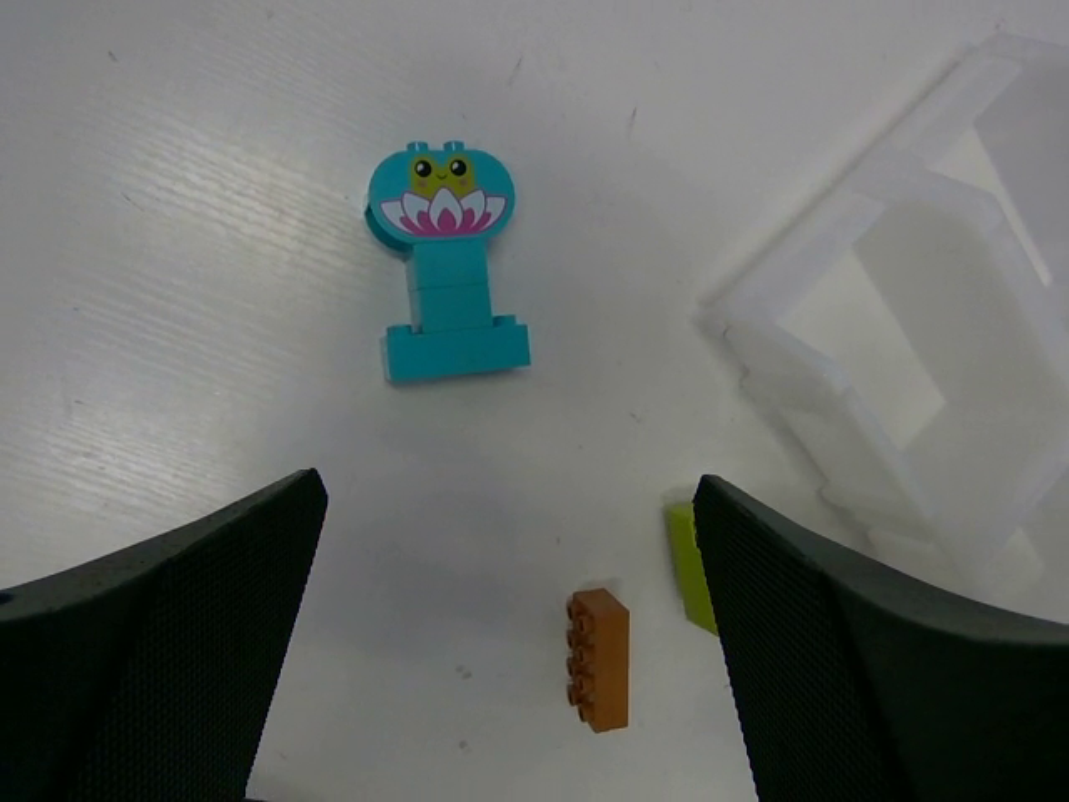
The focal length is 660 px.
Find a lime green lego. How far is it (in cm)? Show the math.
Pixel: (677, 513)
Edge pixels: (676, 503), (701, 627)
Size in the image = sqrt((701 - 676)**2 + (627 - 503)**2) = 126 px
Physical size ~ 7.0 cm
Distance from the camera = focal length * physical size / size in the image = 660 * 7.0 / 126 = 36.7 cm
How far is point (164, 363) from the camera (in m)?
0.280
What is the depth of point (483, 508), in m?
0.331
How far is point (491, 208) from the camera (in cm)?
28.5
